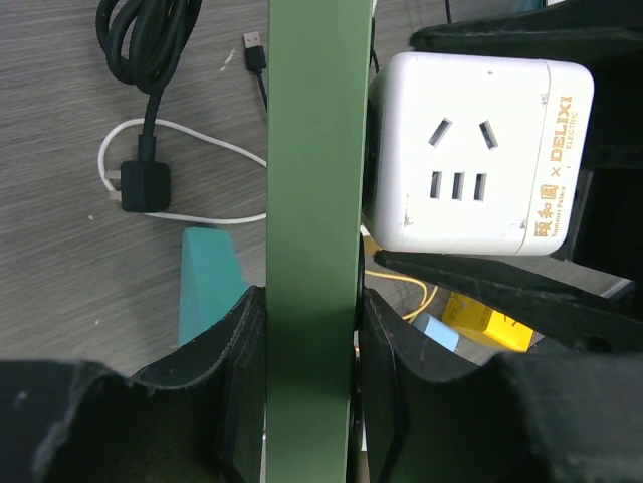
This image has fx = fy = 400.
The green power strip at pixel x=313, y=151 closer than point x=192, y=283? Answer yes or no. yes
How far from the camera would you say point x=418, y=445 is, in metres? 0.062 m
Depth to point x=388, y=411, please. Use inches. 3.2 in
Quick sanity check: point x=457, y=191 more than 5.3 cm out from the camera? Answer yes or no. yes
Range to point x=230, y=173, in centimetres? 31.4 cm
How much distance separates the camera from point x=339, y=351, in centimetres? 12.5 cm
